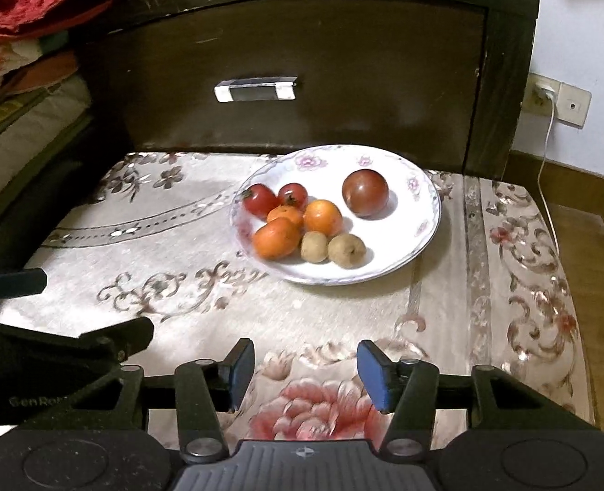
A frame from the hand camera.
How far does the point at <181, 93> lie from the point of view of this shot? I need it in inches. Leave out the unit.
14.4
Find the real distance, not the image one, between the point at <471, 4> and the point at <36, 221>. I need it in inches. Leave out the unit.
21.0
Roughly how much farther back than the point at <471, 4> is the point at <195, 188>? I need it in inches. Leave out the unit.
6.6
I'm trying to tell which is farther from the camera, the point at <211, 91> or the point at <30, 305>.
point at <211, 91>
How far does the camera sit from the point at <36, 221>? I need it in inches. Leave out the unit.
13.6
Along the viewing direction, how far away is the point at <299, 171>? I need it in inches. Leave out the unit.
13.6
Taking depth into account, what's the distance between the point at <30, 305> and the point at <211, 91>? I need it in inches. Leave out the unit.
12.3
